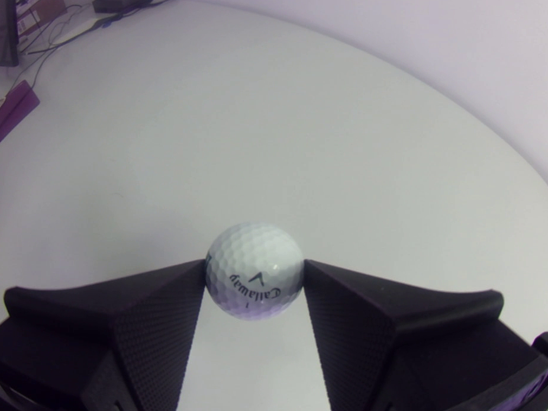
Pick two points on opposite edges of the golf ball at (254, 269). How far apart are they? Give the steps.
Real size ≈ 4.8 cm
Edge pixels: (254, 222), (254, 319)
Size in pixels = 319 − 222 = 97 px
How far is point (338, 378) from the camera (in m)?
0.08
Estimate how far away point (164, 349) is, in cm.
7.8
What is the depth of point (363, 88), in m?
0.44
